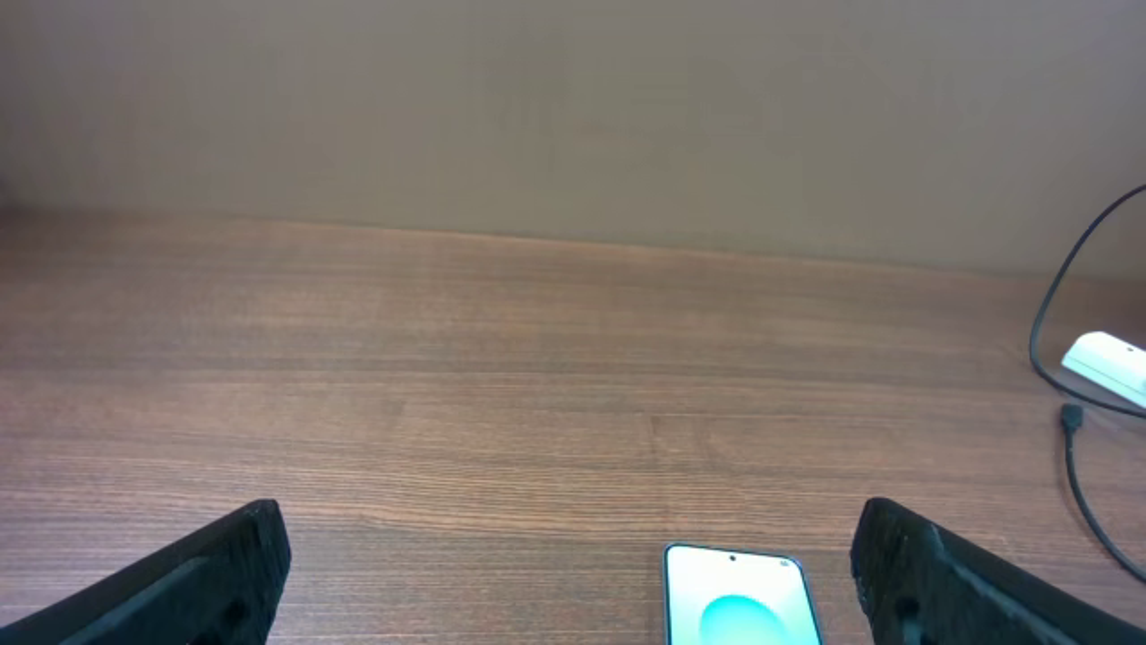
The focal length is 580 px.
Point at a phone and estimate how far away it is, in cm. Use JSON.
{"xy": [738, 593], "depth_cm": 27.0}
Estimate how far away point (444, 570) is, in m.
0.28
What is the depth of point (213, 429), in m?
0.34
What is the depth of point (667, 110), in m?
0.56
